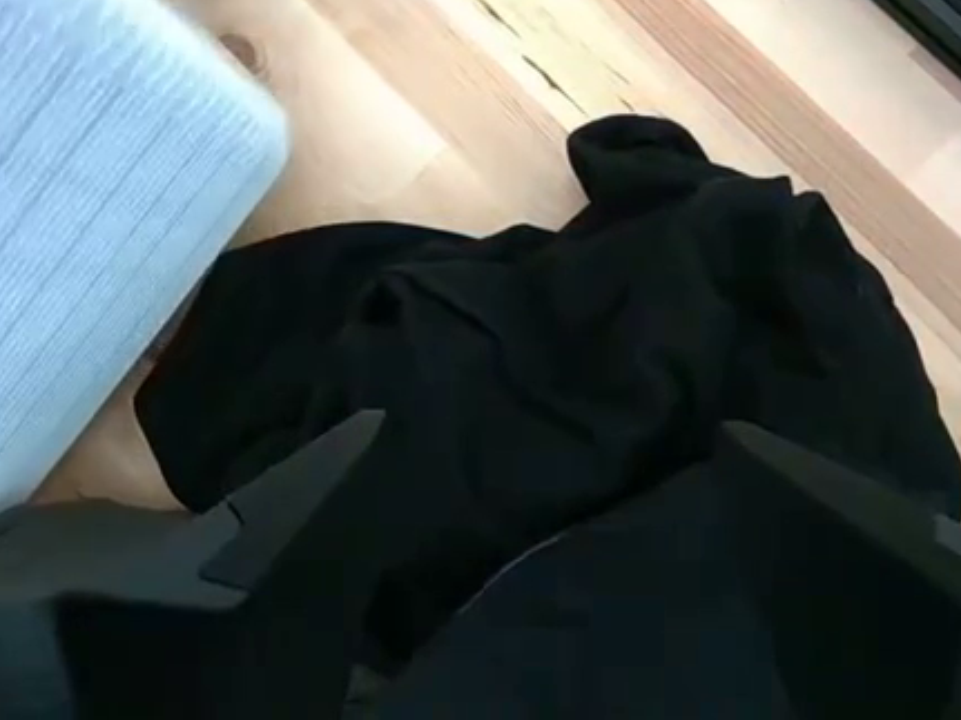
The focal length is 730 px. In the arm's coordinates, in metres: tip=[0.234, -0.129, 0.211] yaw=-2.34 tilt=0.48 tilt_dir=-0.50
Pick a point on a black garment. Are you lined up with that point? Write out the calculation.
Black garment: at (598, 342)
Going straight down, the gripper lands at: (573, 421)
Error right in the picture ≈ 0.008 m
Error up in the picture ≈ 0.025 m
Picture right, in the arm's axes = (cos(yaw), sin(yaw)) = (cos(-2.34), sin(-2.34)) = (-0.696, -0.718)
Picture up, in the arm's axes = (-sin(yaw), cos(yaw)) = (0.718, -0.696)
Move = error right × picture right + error up × picture up = 0.008 × (-0.696, -0.718) + 0.025 × (0.718, -0.696) = (0.012, -0.023) m
Goal = tip + move = (0.234, -0.129) + (0.012, -0.023) = (0.246, -0.152) m
Distance to move = √(0.012² + (-0.023)²) = 0.026 m
Lined up (within 0.02 m)? 0.026 ≥ 0.02, so no
